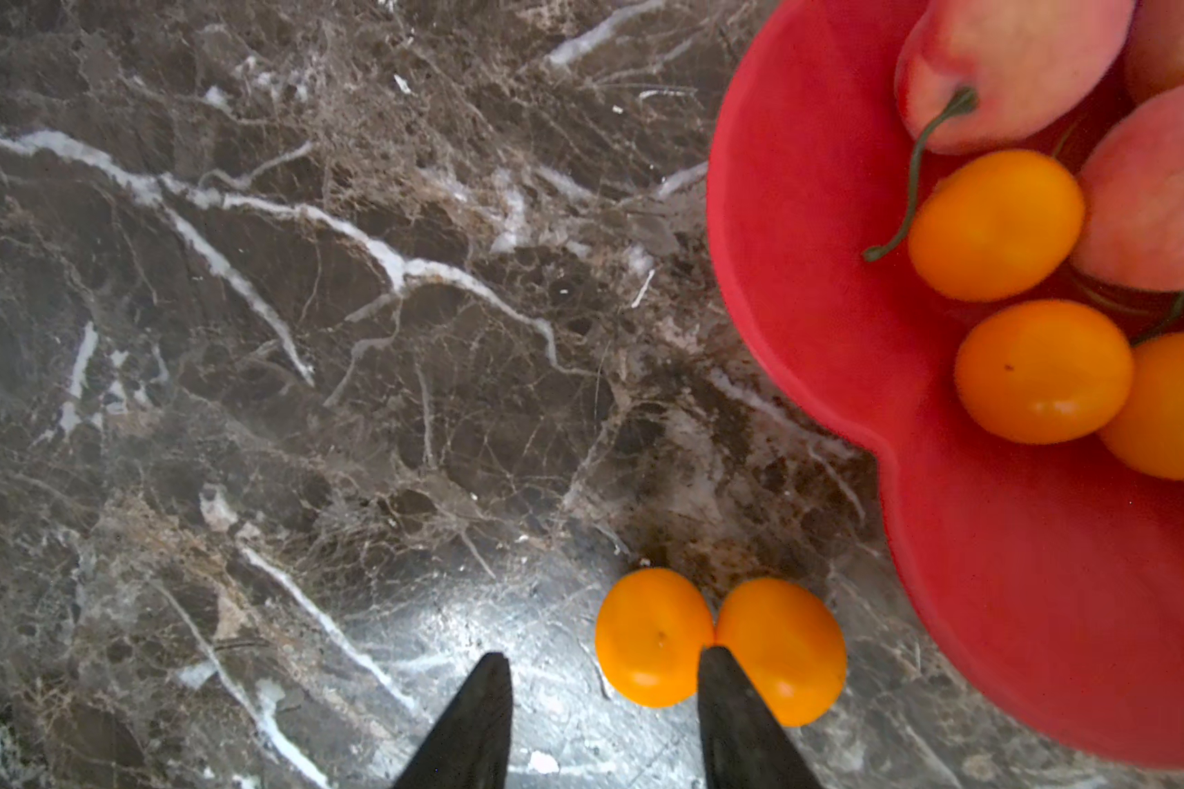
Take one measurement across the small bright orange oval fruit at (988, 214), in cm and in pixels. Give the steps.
Real size ≈ 3.1 cm
Opposite edges: (956, 171), (1038, 282)
Size in the image = √((1038 − 956)² + (282 − 171)²) = 138 px
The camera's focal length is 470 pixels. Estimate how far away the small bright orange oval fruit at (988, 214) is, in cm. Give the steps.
Depth = focal length × real size / size in the image = 470 × 3.1 / 138 = 10.6 cm
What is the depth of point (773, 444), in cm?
14.2
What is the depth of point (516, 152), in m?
0.15
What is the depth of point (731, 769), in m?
0.07
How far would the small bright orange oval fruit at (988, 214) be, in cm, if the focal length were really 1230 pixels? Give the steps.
Depth = focal length × real size / size in the image = 1230 × 3.1 / 138 = 27.6 cm
